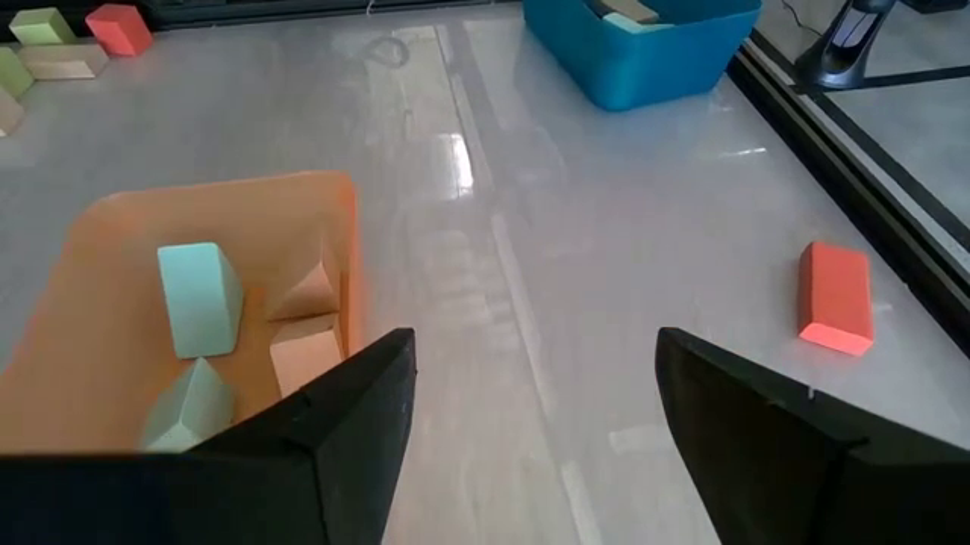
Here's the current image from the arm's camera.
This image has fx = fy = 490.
Measured horizontally, which is nearer the right border of the photo: the tan block at (305, 348) or the red block at (834, 282)?
A: the tan block B: the red block
B
In this photo, which way should my eyes move to go from the red block at (834, 282) to the pale green block at (200, 282), left or right?
A: right B: left
B
If the pale green block at (200, 282) must end up exactly halfway across the photo, which way does it travel, left or right?
A: right B: left
A
